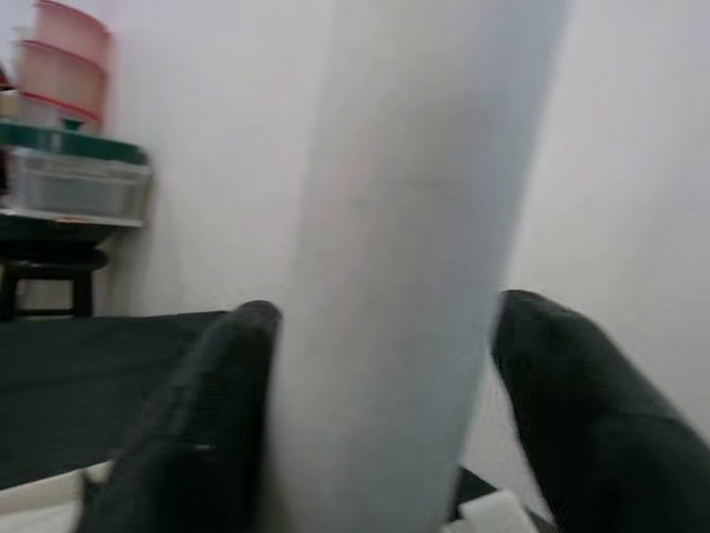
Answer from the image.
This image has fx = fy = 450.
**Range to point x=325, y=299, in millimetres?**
around 62 mm

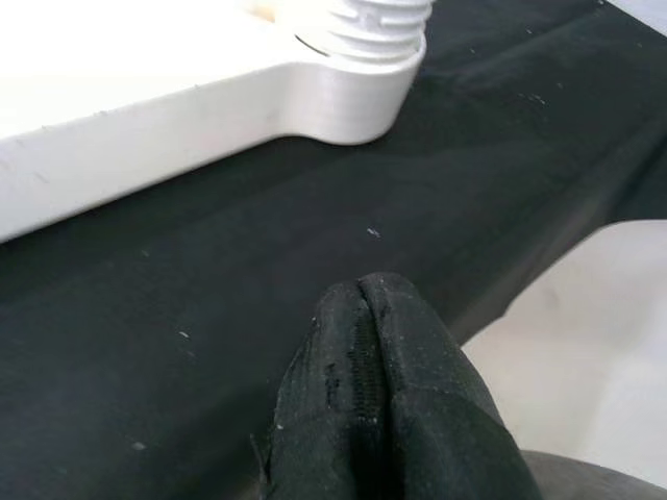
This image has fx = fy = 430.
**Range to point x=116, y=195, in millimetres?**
around 181 mm

